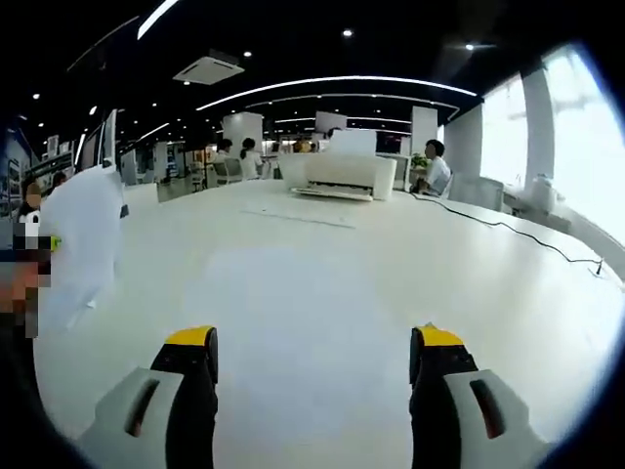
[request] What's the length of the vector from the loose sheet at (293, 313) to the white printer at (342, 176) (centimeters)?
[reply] 60.2
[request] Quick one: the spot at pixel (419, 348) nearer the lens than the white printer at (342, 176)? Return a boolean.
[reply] True
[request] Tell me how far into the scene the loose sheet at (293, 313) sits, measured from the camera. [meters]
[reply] 0.182
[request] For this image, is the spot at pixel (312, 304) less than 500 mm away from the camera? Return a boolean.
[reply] True
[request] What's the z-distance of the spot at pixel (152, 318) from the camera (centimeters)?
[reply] 14.9
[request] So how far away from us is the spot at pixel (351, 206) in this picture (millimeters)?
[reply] 559
